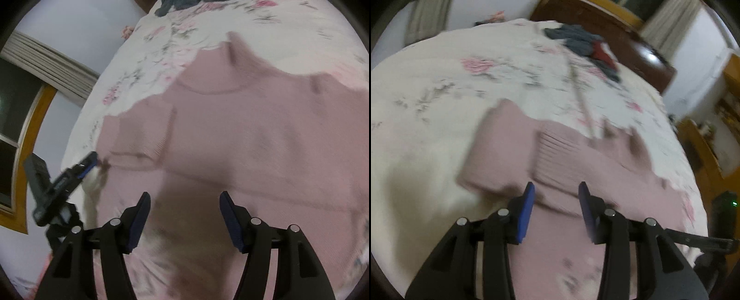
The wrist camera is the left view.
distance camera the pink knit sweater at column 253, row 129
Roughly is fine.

About 16 centimeters.

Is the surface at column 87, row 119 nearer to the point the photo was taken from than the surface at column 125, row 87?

No.

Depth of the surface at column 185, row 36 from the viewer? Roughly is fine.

About 34 centimeters.

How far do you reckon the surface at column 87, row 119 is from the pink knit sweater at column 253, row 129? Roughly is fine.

About 66 centimeters.

